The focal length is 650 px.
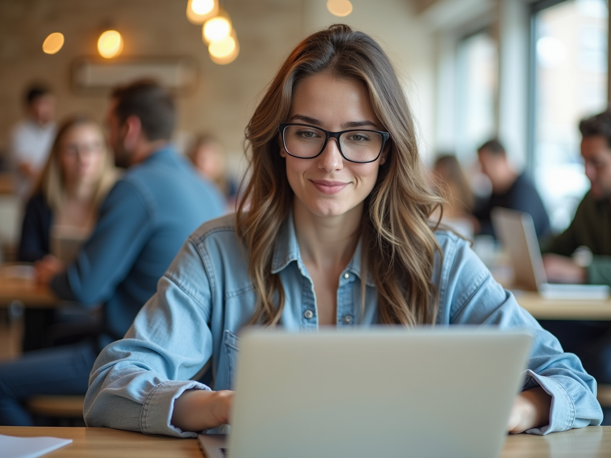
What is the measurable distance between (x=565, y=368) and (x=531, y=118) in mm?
5114

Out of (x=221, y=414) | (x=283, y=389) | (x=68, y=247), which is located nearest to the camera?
(x=283, y=389)

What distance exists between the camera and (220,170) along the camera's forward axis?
254 inches

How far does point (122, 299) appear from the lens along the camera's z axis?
7.11ft

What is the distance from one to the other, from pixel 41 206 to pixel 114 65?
501 cm

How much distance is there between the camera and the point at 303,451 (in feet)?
2.51

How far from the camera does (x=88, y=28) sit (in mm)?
7875

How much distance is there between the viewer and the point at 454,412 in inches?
30.0

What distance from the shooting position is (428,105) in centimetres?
791

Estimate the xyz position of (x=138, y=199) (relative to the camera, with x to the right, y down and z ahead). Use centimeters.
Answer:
(-55, -10, 211)

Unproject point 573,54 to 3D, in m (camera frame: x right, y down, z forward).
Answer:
(2.13, -1.39, 5.15)

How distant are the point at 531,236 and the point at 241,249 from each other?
1.52m

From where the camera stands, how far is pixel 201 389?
3.35 feet

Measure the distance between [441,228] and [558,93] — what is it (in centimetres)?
460

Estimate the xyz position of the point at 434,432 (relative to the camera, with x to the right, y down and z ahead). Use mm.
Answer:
(154, 242, 771)

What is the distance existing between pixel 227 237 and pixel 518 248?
5.39 ft

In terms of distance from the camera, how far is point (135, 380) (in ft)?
3.35

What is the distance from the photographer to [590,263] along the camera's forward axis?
2.62 m

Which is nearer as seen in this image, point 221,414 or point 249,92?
point 221,414

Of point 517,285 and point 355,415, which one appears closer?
point 355,415

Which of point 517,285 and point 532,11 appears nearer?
point 517,285

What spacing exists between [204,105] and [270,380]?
7440 millimetres

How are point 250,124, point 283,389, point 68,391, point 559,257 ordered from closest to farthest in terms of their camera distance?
point 283,389 < point 250,124 < point 68,391 < point 559,257
